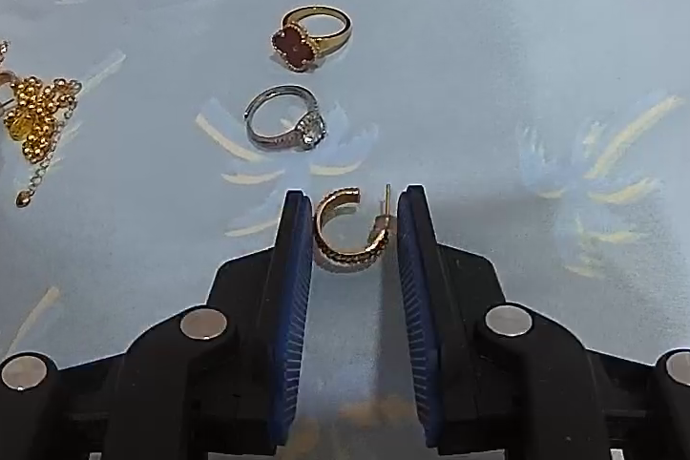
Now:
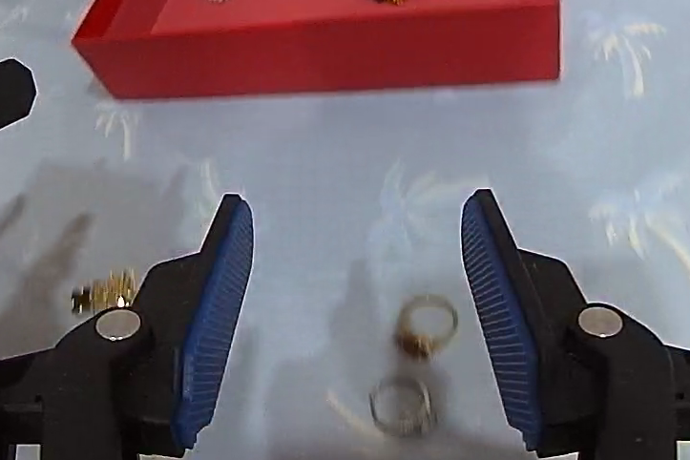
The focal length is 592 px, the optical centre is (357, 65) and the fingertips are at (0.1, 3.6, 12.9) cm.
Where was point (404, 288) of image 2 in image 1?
[290, 2]
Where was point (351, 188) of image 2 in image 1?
out of view
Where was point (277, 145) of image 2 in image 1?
out of view
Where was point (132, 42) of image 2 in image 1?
out of view
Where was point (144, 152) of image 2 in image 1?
out of view
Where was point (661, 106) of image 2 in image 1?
out of view
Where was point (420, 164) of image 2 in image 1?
out of view
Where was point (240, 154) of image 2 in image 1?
out of view
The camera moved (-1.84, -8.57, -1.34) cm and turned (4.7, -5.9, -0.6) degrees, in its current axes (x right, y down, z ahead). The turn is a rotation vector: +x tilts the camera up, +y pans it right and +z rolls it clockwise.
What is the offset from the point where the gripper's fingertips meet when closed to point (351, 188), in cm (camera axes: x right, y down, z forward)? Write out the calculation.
Same point in image 1: out of view, so can't triangulate
Estimated depth ≈ 24.2 cm
Right of the camera = (x − centre x) × depth ÷ focal length = (351 − 357) × 24.2 ÷ 592 = -0.2 cm
Down from the camera = (y − centre y) × depth ÷ focal length = (188 − 65) × 24.2 ÷ 592 = 5.0 cm
From the fingertips = (right, down, depth) − fingertips = (-0.2, 5.0, 24.2) − (0.1, 3.6, 12.9) = (-0.3, 1.4, 11.3) cm
Between the fingers? no
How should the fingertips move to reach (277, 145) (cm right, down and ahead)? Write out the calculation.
Same point in image 1: out of view, so can't triangulate
Estimated depth ≈ 26.8 cm
Right of the camera = (x − centre x) × depth ÷ focal length = (277 − 357) × 26.8 ÷ 592 = -3.6 cm
Down from the camera = (y − centre y) × depth ÷ focal length = (145 − 65) × 26.8 ÷ 592 = 3.6 cm
From the fingertips = (right, down, depth) − fingertips = (-3.6, 3.6, 26.8) − (0.1, 3.6, 12.9) = (-3.7, 0.0, 13.9) cm
Between the fingers? no
